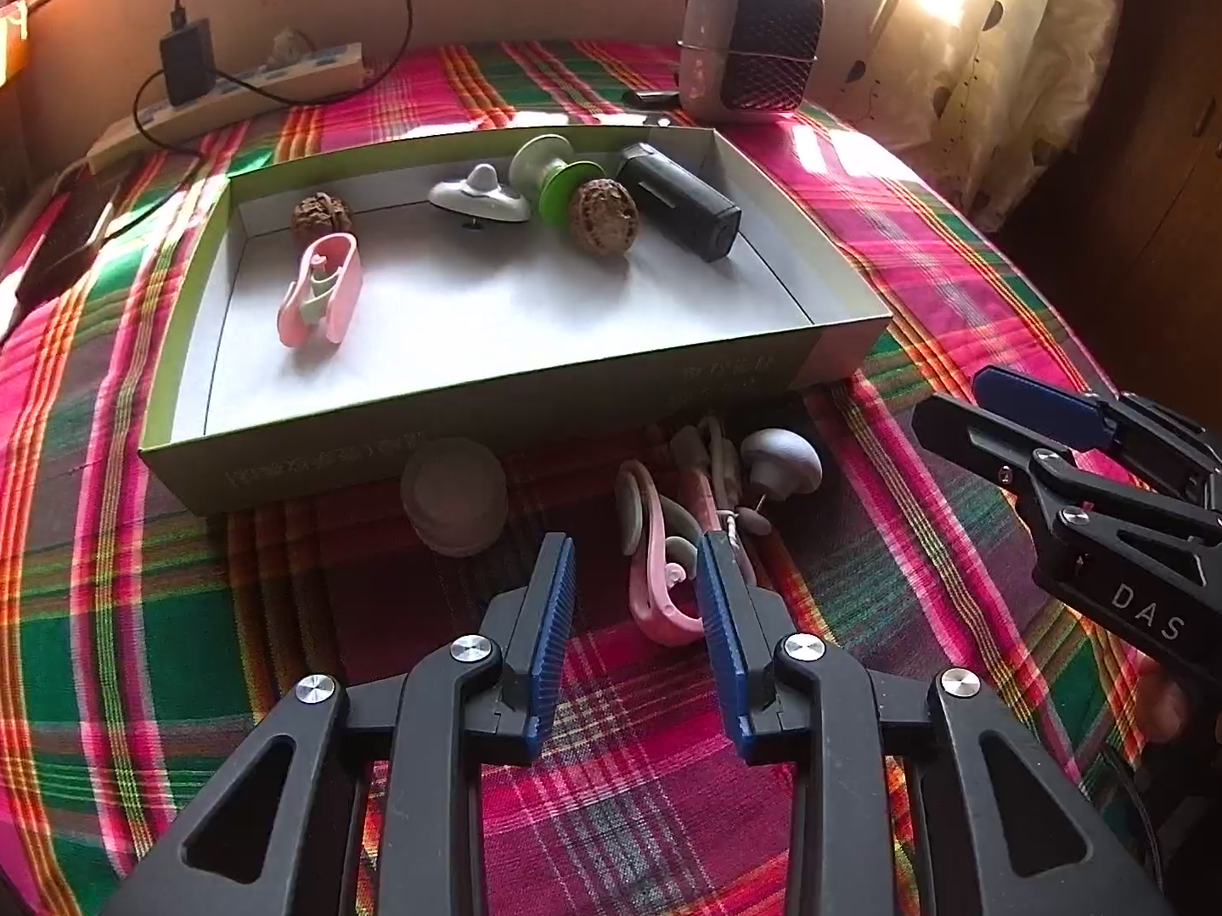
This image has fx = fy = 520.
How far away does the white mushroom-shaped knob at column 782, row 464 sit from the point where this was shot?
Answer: ~14.3 cm
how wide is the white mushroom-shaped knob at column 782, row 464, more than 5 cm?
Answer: no
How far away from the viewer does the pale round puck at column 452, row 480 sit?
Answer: ~12.4 cm
